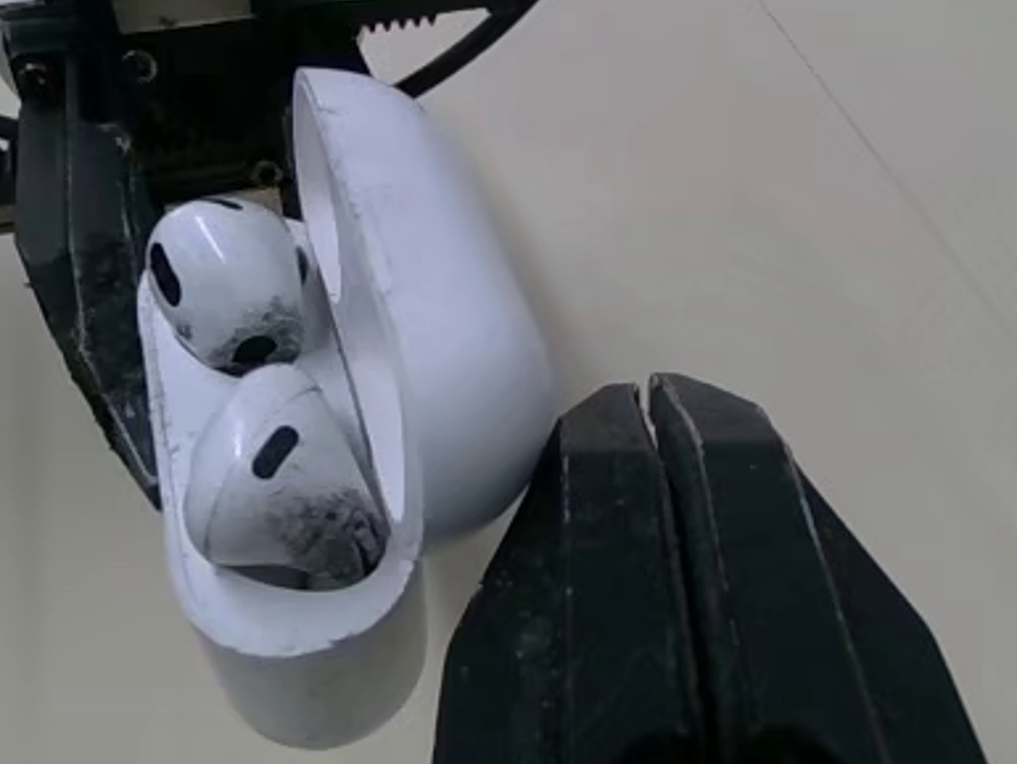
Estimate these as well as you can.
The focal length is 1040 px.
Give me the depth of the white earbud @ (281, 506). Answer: 7.6 cm.
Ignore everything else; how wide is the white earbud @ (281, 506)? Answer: 1.3 cm.
